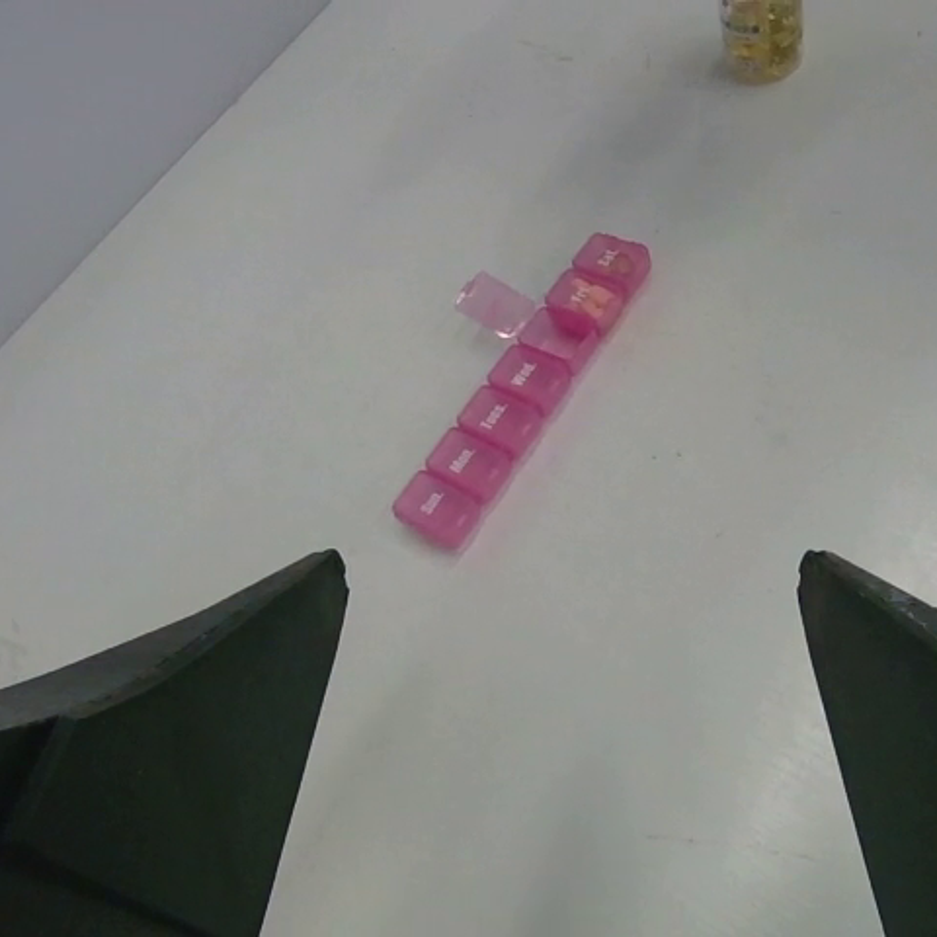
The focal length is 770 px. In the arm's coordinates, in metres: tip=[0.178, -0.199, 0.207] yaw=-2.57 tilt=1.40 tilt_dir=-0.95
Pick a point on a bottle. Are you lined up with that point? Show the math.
Bottle: at (762, 30)
Going straight down, the gripper lands at: (701, 747)
Offset right in the image: about 0.075 m
Offset up in the image: about 0.406 m
Image right, in the arm's axes = (cos(yaw), sin(yaw)) = (cos(-2.57), sin(-2.57)) = (-0.841, -0.541)
Image up, in the arm's axes = (-sin(yaw), cos(yaw)) = (0.541, -0.841)
Move = offset right * image right + offset up * image up = 0.075 * (-0.841, -0.541) + 0.406 * (0.541, -0.841) = (0.157, -0.382) m
New position = tip + move = (0.178, -0.199) + (0.157, -0.382) = (0.335, -0.581) m
Distance to move = sqrt(0.157^2 + (-0.382)^2) = 0.413 m
Lined up (within 0.02 m)? 0.413 >= 0.02, so no
